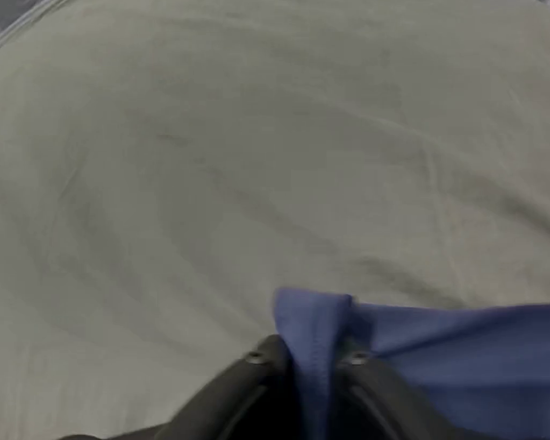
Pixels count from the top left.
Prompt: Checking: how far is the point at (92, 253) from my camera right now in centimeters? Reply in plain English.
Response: Seen from the camera, the point at (92, 253) lies at a depth of 13.3 cm.

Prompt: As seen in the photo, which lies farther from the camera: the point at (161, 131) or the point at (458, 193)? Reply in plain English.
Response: Out of the point at (161, 131) and the point at (458, 193), the one further from the camera is the point at (161, 131).

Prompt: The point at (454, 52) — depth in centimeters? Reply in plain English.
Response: The point at (454, 52) sits 20.8 cm from the camera.

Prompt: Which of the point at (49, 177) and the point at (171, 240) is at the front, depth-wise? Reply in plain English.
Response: Checking the point at (49, 177) against the point at (171, 240), the one with less depth is the point at (171, 240).

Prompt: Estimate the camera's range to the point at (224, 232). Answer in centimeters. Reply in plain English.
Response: The point at (224, 232) has a depth from the camera of 13.2 cm.

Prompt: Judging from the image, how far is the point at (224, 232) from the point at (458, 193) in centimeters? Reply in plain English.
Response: distance from the point at (224, 232) to the point at (458, 193) is roughly 11.4 cm

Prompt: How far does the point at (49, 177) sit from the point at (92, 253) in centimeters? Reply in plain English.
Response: The straight-line distance between the point at (92, 253) and the point at (49, 177) is 7.7 cm.

